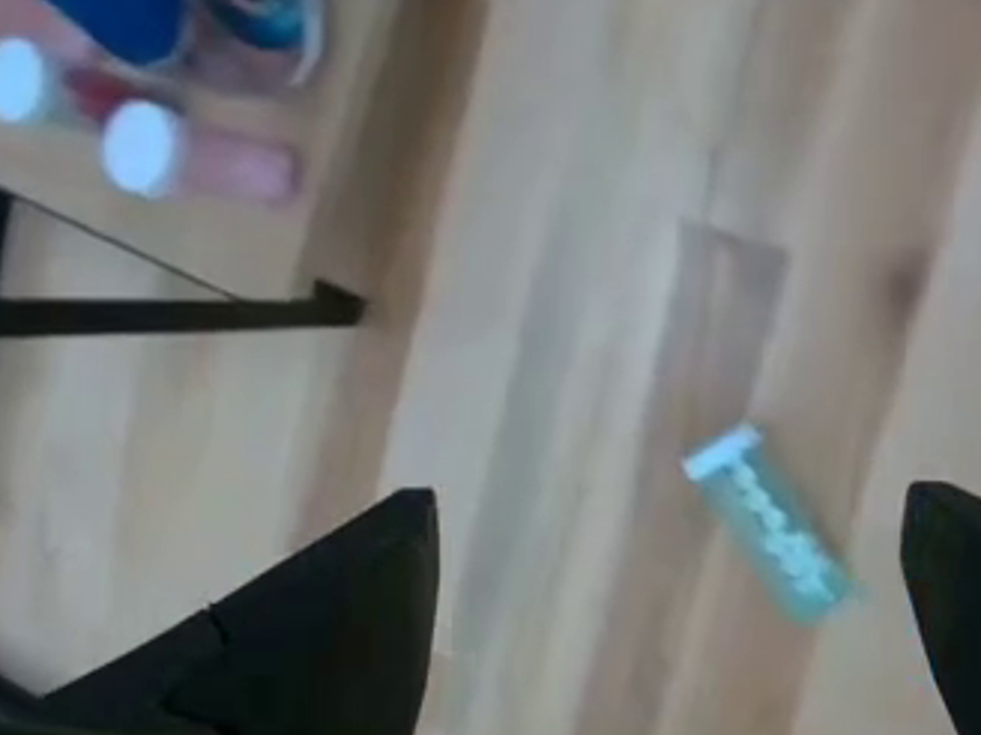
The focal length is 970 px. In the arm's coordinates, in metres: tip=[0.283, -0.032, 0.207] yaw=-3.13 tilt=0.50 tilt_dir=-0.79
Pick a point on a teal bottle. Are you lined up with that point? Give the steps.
Teal bottle: at (770, 521)
Going straight down, the gripper lands at: (853, 420)
Gap right in the picture ≈ -0.025 m
Gap up in the picture ≈ -0.032 m
Picture right, in the arm's axes = (cos(yaw), sin(yaw)) = (cos(-3.13), sin(-3.13)) = (-1.000, -0.012)
Picture up, in the arm's axes = (-sin(yaw), cos(yaw)) = (0.012, -1.000)
Move = gap right × picture right + gap up × picture up = -0.025 × (-1.000, -0.012) + (-0.032) × (0.012, -1.000) = (0.025, 0.032) m
Target = tip + move = (0.283, -0.032) + (0.025, 0.032) = (0.308, 0.000) m
Distance to move = √(0.025² + 0.032²) = 0.041 m
Lined up (within 0.02 m)? 0.041 ≥ 0.02, so no
